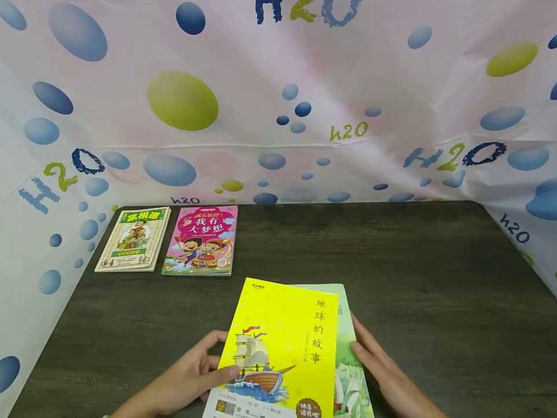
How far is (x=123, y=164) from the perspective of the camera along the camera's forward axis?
1.962ft

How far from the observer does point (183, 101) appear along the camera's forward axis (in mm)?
457

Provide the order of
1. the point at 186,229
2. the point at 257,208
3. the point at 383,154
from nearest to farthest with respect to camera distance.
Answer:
1. the point at 383,154
2. the point at 186,229
3. the point at 257,208

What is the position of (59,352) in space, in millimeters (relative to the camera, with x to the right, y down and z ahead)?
(-417, 304, 478)

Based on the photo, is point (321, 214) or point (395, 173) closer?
point (395, 173)

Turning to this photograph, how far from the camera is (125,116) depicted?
47.7 cm

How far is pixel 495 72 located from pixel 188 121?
19.81 inches

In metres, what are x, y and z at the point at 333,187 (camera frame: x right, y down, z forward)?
(0.134, -0.060, 0.702)

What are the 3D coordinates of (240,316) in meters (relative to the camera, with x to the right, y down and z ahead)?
(-0.065, 0.200, 0.456)

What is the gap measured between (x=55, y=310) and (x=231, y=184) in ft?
1.65

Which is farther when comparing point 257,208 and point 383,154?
point 257,208

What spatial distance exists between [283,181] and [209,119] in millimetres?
253

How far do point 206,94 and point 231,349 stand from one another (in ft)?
1.51

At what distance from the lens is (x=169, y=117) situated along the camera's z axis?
482mm

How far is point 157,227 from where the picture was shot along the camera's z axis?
0.68m

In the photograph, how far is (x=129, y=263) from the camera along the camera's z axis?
608 millimetres

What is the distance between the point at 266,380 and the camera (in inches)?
15.47

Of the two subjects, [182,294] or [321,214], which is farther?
[321,214]

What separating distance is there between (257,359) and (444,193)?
647 millimetres

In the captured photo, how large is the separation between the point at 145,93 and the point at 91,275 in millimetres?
467

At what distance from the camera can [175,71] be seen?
1.355ft

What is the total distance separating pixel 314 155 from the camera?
0.59m

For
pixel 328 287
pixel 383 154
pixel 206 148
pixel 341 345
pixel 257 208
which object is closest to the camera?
pixel 341 345
